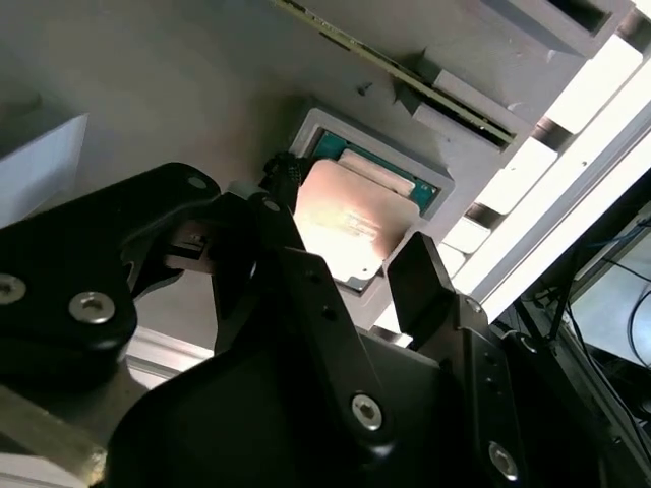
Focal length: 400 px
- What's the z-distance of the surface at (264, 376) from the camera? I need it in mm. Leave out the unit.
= 72
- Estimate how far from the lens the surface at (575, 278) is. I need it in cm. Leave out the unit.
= 95.6
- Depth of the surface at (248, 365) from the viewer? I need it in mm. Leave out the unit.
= 73
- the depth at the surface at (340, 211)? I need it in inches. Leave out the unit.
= 5.6
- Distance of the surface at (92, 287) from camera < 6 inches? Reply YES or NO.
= YES
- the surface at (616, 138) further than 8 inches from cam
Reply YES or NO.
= NO
